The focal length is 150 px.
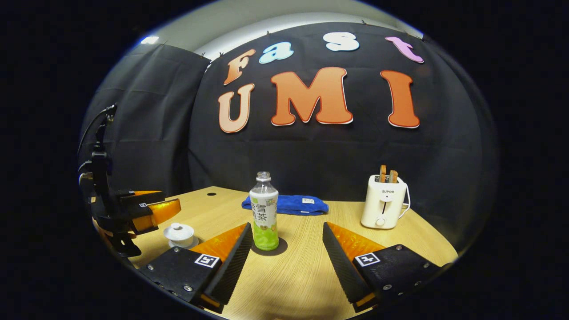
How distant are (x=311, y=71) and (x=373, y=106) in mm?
320

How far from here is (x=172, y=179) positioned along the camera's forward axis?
0.719 meters

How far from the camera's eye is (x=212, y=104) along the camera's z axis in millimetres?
779

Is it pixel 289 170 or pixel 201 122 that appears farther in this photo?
pixel 201 122

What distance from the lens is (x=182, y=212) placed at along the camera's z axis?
0.406 meters

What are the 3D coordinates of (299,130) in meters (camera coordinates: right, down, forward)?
(0.057, -0.156, 0.560)

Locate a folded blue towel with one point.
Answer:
[286,204]

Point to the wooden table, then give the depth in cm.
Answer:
(303,270), 19.9 cm

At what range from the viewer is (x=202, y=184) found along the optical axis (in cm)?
86.1

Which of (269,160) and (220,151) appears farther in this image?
(220,151)

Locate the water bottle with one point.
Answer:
(264, 214)

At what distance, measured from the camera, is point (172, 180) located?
2.356ft

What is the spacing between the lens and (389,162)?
43.8cm

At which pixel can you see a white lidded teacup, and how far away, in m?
(179, 234), 0.201 m

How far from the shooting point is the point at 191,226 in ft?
1.082

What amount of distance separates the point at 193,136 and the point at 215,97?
35.4 cm

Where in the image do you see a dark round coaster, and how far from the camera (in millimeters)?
(281,246), 287 millimeters

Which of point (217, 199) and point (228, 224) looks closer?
point (228, 224)

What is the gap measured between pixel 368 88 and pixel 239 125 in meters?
0.637

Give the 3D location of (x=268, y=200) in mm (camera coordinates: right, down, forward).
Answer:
(-32, 77, 251)

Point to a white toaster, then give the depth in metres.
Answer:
(384, 202), 0.292 metres

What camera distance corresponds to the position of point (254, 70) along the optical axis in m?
0.628

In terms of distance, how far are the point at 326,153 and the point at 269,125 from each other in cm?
28.8
